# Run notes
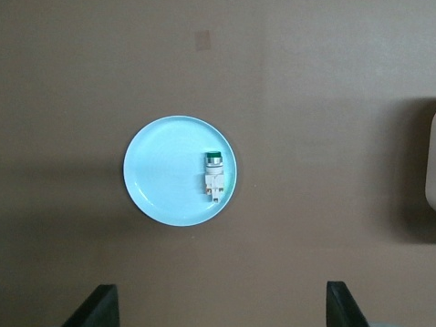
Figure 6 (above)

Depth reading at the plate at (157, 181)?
About 23.8 inches
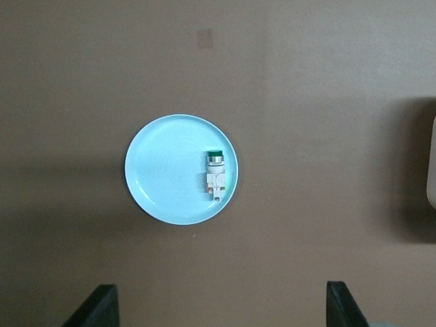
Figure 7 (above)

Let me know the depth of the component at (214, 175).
About 22.3 inches
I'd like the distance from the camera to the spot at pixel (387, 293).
About 24.4 inches
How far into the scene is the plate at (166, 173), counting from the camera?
About 23.6 inches
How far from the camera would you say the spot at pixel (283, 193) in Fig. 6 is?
About 23.6 inches
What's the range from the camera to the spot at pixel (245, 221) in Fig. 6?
About 24.1 inches
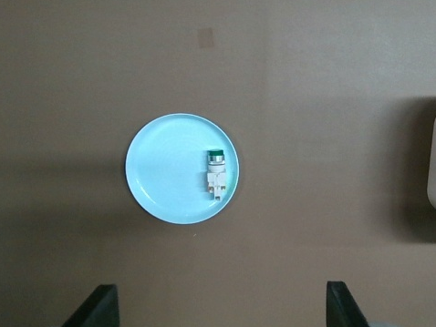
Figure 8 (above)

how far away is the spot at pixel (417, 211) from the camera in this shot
About 23.3 inches
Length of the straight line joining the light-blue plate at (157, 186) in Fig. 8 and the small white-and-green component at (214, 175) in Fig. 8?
About 4.1 inches
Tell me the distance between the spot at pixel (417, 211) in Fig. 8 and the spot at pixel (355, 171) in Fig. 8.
About 5.4 inches
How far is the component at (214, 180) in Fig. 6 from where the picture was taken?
About 22.3 inches
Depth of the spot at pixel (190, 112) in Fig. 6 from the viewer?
About 23.1 inches
